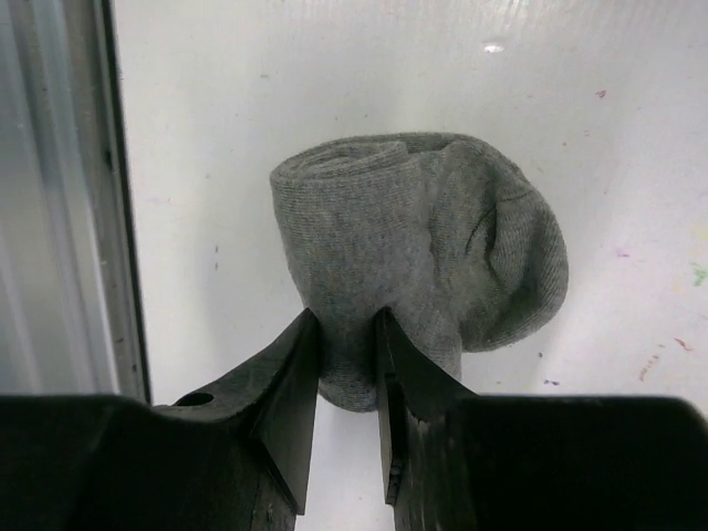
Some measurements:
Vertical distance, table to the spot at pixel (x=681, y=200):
0mm.
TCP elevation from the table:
26mm.
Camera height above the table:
150mm.
